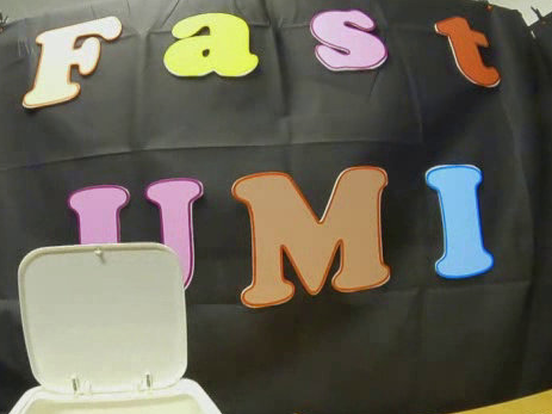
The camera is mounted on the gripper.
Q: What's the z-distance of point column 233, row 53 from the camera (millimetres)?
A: 848 millimeters
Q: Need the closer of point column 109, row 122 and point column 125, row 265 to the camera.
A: point column 125, row 265
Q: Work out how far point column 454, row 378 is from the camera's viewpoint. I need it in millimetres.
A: 731 millimeters
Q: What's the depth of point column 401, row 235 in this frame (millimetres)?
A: 783 millimeters
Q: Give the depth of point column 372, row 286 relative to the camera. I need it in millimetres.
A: 772 millimeters
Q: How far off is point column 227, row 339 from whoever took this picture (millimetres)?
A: 747 millimeters
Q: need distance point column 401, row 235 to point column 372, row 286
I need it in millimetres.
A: 137 millimeters
